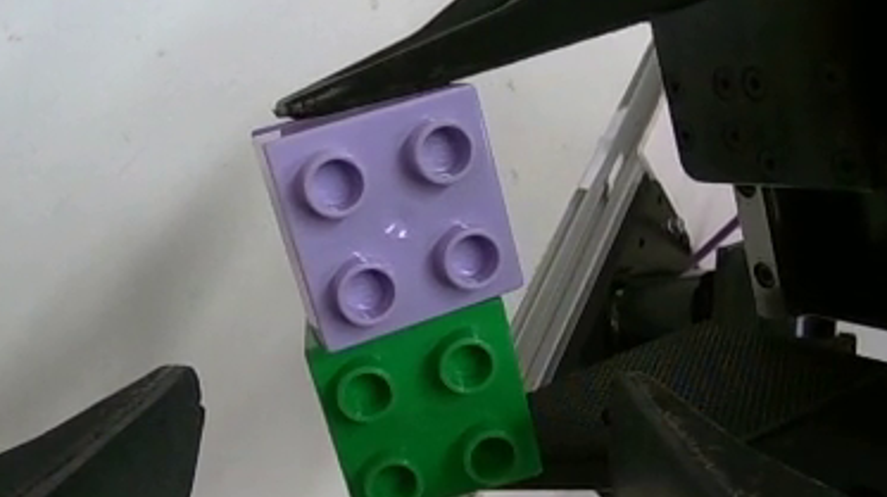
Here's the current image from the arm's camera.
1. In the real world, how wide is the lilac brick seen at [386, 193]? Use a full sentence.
A grasp on the lilac brick seen at [386, 193] requires a jaw opening of about 3.3 cm.
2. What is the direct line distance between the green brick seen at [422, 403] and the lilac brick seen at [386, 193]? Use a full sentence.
The distance of the green brick seen at [422, 403] from the lilac brick seen at [386, 193] is about 3.4 cm.
